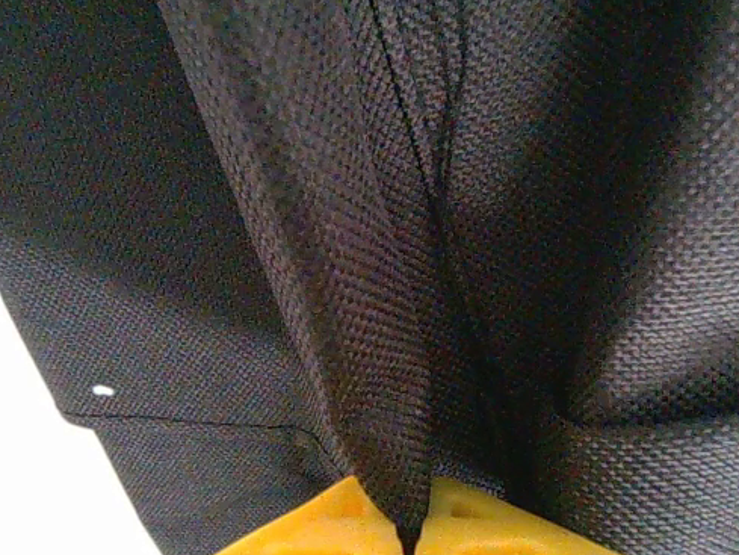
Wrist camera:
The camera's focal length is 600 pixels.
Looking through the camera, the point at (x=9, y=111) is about 0.117 metres away.
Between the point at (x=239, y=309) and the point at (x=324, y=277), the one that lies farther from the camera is the point at (x=239, y=309).
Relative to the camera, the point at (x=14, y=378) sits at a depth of 0.148 metres.
